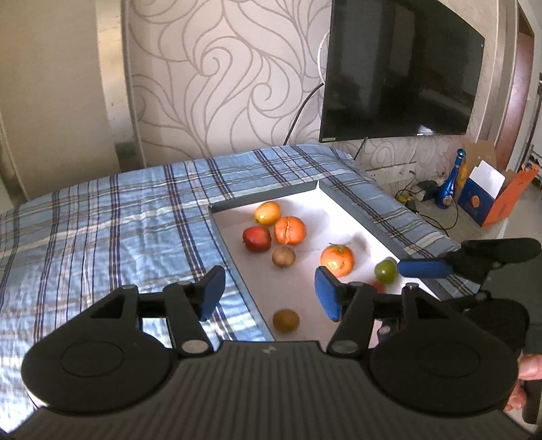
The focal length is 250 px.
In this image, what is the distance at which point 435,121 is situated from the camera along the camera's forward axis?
31.48 inches

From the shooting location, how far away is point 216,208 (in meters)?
0.322

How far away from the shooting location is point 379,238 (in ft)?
0.930

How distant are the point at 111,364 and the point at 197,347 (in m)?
0.025

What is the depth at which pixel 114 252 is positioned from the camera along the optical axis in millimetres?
294

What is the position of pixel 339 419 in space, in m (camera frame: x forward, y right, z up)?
(0.036, 0.014, -0.041)

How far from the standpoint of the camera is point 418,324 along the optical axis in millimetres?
61

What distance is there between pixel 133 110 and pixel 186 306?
53.7 cm

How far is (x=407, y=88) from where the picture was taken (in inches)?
25.63

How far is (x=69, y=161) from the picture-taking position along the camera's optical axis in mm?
424

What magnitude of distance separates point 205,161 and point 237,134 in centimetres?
18.9

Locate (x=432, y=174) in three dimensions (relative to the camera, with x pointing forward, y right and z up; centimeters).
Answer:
(113.4, 85.5, 20.3)

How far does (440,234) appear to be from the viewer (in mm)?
345

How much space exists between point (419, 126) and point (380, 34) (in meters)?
0.403

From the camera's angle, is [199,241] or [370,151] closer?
[199,241]

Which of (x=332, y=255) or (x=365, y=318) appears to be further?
(x=332, y=255)

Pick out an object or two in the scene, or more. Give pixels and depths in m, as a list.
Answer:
- brown fruit [284, 256]: 0.274 m

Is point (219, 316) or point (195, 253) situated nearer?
point (219, 316)
